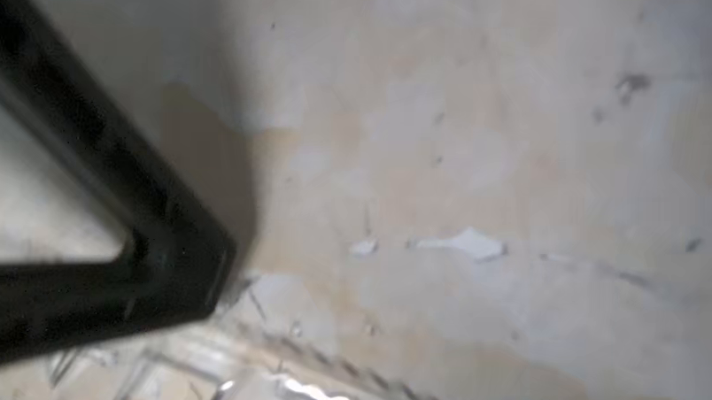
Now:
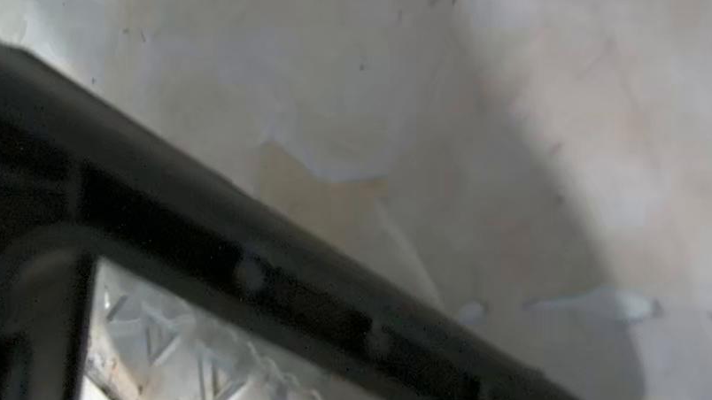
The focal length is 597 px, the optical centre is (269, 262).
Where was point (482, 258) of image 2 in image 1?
[375, 206]
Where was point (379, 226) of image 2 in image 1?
[286, 173]
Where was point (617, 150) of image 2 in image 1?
[485, 125]
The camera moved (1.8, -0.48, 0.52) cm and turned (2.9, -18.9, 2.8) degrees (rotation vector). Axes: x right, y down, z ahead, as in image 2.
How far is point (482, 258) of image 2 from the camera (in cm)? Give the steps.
Same point in image 1: (375, 206)
Lens distortion: small
Without the rotation = (375, 206) rotated by (-2.9, 18.9, -2.8) degrees = (596, 221)
Disparity in x = 596 - 482 = 114 px
Pixels from centre = 596 - 269 = 327 px
Depth = (focal length * move right - pixels from centre * move ahead) / disparity = (597 * 1.8 - 327 * 0.52) / 114 = (1074.6 - 170.04) / 114 = 904.56 / 114 = 7.9 cm
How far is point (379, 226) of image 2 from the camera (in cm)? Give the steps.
Same point in image 1: (286, 173)
Lens distortion: small
Without the rotation = (286, 173) rotated by (-2.9, 18.9, -2.8) degrees = (488, 193)
Disparity in x = 488 - 379 = 109 px
Pixels from centre = 488 - 269 = 219 px
Depth = (focal length * move right - pixels from centre * move ahead) / disparity = (597 * 1.8 - 219 * 0.52) / 109 = (1074.6 - 113.88) / 109 = 960.72 / 109 = 8.8 cm
